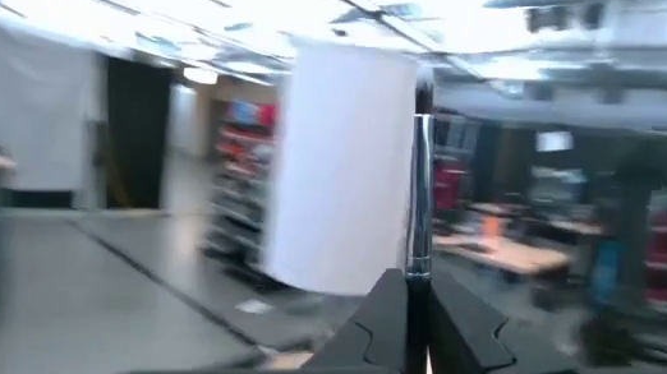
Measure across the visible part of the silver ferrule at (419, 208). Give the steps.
True span: about 4.0 cm
Opposite edges: (417, 276), (423, 115)
Apparent span = sqrt((423 - 417)^2 + (276 - 115)^2) = 161 px
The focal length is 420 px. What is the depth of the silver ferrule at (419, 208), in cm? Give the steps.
Depth = focal length * true span / apparent span = 420 * 4.0 / 161 = 10.4 cm
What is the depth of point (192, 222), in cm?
472.4
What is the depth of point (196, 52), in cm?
425.0
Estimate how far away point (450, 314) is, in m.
0.08
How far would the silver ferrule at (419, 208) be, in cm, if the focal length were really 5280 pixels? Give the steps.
Depth = focal length * true span / apparent span = 5280 * 4.0 / 161 = 131.2 cm
